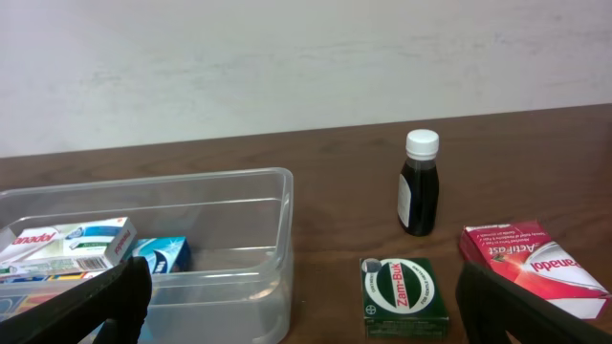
Which image half, left or right, should the arm drop a lid in so it is on the other side from the green Zam-Buk box near [404, 310]?
left
To remove the green Zam-Buk box near [404, 310] from the shot by discarding one half, right or left, which half goes?
right
A crop window starts centred on the image; to bring it closer to the dark bottle near [417, 195], should it slide right or left?
right
To tow the dark bottle near [417, 195] toward the nearer side edge of the picture, do you pull it left?
no
